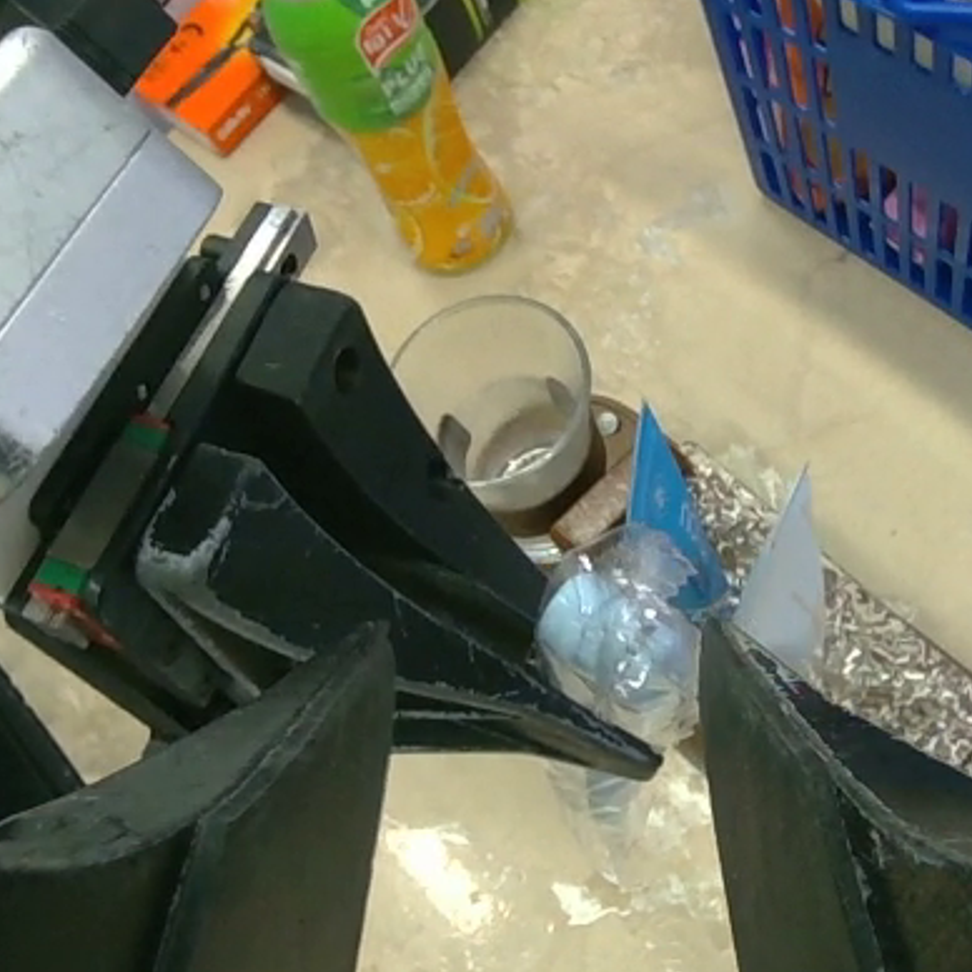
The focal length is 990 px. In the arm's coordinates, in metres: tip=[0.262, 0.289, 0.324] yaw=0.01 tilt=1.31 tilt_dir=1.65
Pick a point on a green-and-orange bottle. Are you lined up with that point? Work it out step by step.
Green-and-orange bottle: at (344, 18)
Where the gripper would land if lowered straight down: (568, 672)
Offset right in the image ~ -0.115 m
Offset up in the image ~ 0.310 m
Image right, in the arm's axes = (cos(yaw), sin(yaw)) = (cos(0.01), sin(0.01)) = (1.000, 0.010)
Image up, in the arm's axes = (-sin(yaw), cos(yaw)) = (-0.010, 1.000)
Move = offset right * image right + offset up * image up = -0.115 * (1.000, 0.010) + 0.310 * (-0.010, 1.000) = (-0.118, 0.309) m
New position = tip + move = (0.262, 0.289) + (-0.118, 0.309) = (0.144, 0.598) m
Length of the move = sqrt((-0.118)**2 + 0.309**2) = 0.331 m
Lined up (within 0.02 m)? 0.331 >= 0.02, so no
